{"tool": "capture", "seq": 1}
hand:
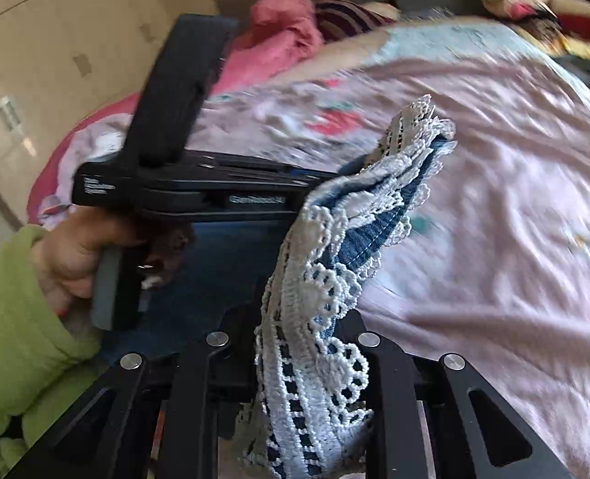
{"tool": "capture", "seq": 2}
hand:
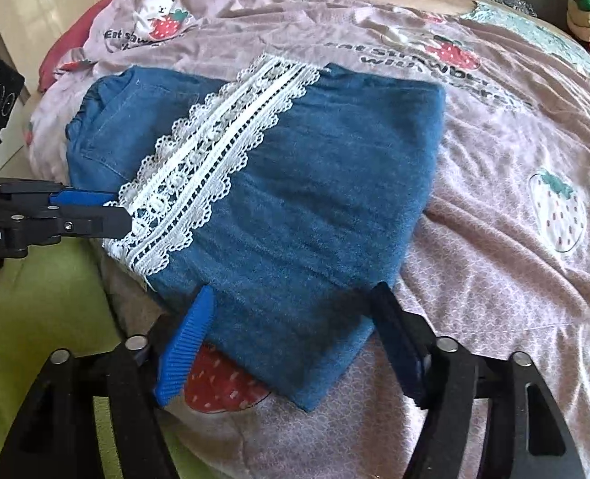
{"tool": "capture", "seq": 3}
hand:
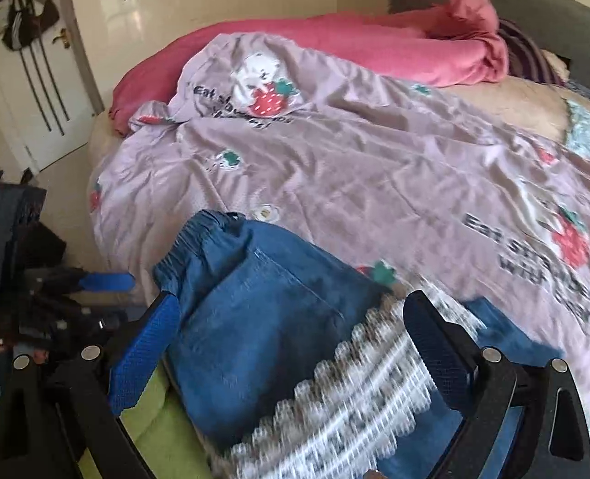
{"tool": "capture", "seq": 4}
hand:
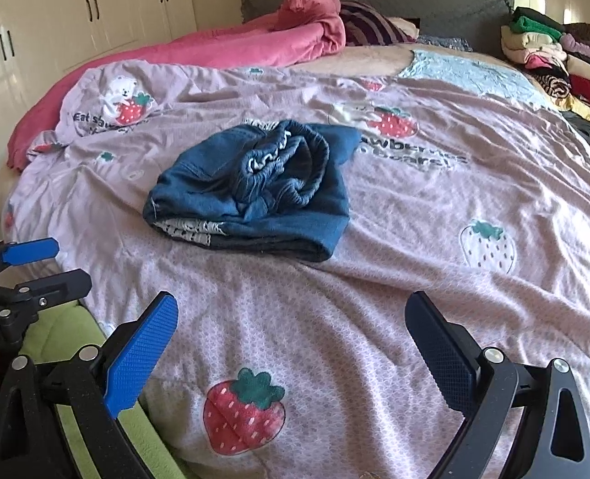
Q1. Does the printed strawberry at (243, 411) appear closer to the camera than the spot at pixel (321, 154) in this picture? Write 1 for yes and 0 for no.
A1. 1

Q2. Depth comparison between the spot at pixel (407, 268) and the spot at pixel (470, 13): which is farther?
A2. spot at pixel (470, 13)

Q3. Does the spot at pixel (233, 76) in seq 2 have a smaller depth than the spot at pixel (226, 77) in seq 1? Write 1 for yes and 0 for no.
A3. 1

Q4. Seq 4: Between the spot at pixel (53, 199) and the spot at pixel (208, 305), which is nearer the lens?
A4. spot at pixel (208, 305)

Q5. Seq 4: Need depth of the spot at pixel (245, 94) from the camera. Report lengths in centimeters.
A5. 52.3

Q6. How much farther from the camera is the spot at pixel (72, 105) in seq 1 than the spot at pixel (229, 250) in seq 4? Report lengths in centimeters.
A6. 131.8

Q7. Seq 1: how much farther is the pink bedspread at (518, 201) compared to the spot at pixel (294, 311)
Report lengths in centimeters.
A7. 9.0

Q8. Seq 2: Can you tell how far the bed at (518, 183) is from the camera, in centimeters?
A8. 14.7

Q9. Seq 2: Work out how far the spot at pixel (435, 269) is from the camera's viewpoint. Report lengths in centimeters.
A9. 12.8

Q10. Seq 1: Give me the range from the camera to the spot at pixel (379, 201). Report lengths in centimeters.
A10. 11.8

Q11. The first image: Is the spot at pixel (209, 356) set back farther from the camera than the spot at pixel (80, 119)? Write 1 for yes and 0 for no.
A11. 0

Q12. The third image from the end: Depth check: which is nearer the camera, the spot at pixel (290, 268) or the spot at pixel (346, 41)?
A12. spot at pixel (290, 268)

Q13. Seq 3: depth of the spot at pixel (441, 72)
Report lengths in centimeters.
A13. 61.3

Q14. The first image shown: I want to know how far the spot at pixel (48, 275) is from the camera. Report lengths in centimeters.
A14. 13.9

